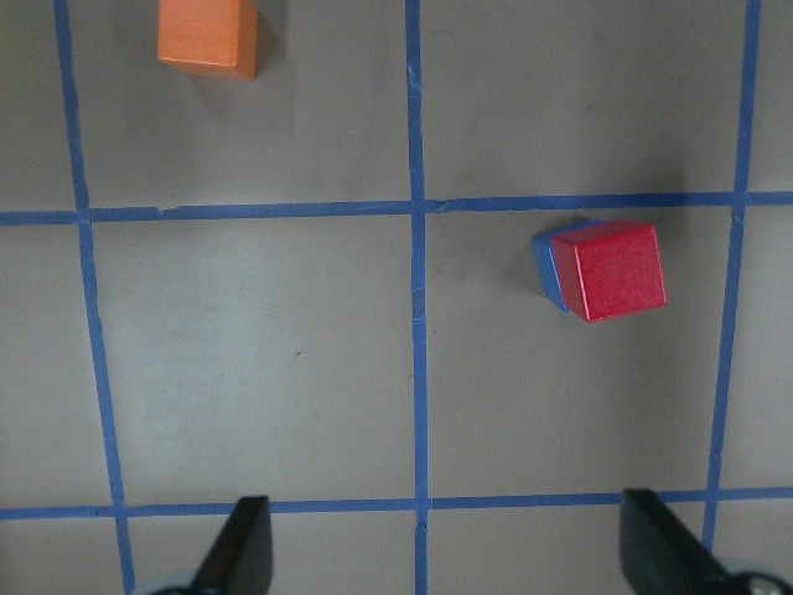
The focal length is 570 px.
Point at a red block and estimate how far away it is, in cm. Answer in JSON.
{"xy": [607, 260], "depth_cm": 32.9}
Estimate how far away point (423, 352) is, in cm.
44.4
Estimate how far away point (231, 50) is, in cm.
35.6
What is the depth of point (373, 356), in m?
0.445
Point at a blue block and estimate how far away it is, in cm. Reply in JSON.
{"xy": [540, 242], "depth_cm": 40.2}
